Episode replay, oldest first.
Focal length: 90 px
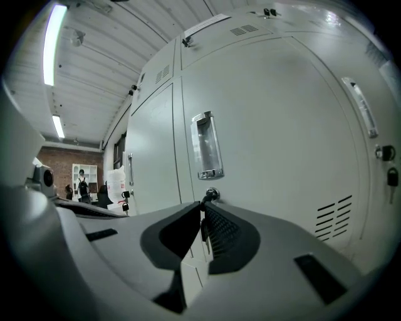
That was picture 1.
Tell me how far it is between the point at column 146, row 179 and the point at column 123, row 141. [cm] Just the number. 328.1
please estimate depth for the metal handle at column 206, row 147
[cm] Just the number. 14.6
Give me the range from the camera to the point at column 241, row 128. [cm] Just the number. 12.2
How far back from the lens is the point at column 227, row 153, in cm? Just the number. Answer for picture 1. 13.0
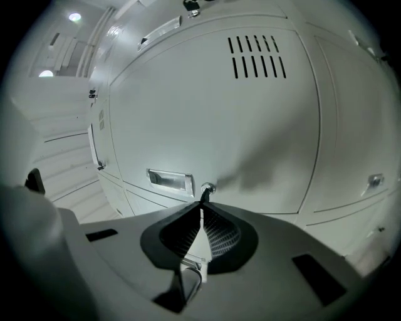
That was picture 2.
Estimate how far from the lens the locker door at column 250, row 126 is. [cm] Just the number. 9.5
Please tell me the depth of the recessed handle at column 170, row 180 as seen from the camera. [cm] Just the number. 15.8
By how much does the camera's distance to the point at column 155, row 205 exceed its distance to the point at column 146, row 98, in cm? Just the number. 7.1
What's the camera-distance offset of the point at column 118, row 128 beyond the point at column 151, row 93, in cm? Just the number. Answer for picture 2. 5.8
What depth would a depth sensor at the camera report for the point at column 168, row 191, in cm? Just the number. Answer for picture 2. 16.8
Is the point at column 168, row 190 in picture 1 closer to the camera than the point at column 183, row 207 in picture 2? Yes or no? no
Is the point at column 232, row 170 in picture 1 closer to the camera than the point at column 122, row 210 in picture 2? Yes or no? yes
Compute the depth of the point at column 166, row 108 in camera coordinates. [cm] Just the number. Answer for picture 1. 20.8
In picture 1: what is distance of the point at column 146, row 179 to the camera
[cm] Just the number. 22.5
